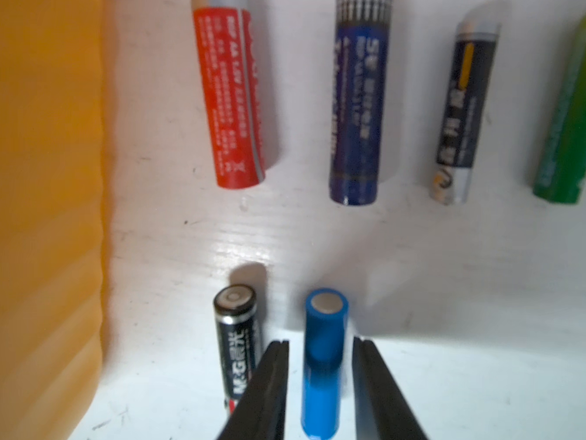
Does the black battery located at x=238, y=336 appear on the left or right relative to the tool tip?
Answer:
That's left.
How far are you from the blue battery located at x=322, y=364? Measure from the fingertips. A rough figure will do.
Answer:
It measures 5 mm.
